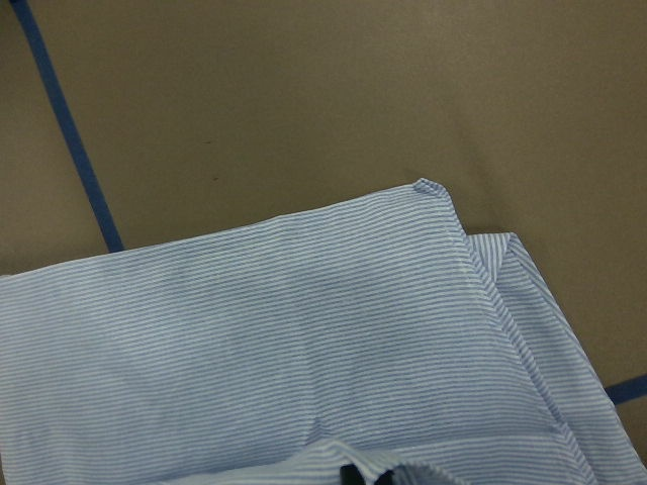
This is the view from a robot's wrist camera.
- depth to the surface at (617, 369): 9.0 inches
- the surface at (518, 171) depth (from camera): 9.4 inches
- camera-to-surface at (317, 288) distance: 9.6 inches
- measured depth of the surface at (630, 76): 9.0 inches
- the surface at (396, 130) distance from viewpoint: 9.8 inches
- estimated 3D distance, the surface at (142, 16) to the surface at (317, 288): 7.5 inches
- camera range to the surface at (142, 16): 10.8 inches
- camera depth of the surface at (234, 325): 10.0 inches
